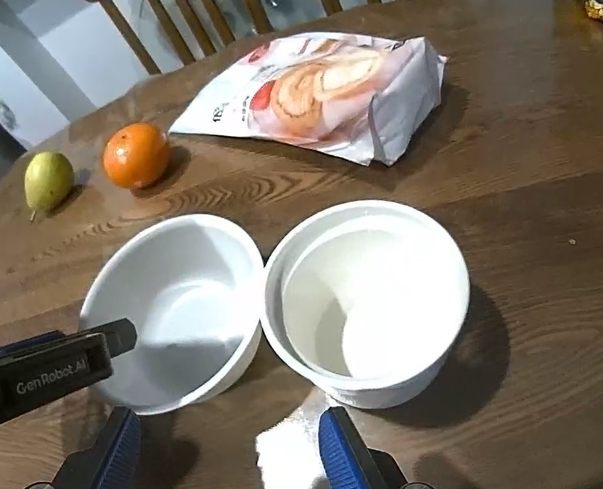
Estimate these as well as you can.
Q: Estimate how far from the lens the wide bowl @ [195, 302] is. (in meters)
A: Roughly 0.239 meters.
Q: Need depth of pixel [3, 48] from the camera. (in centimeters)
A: Roughly 88.0 centimeters.
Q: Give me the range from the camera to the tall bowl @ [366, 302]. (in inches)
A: Roughly 7.9 inches.
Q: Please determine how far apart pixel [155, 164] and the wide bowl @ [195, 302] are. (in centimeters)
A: Roughly 13.8 centimeters.
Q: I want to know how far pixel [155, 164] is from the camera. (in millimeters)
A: Roughly 314 millimeters.
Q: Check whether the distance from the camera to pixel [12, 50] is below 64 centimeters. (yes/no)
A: No.
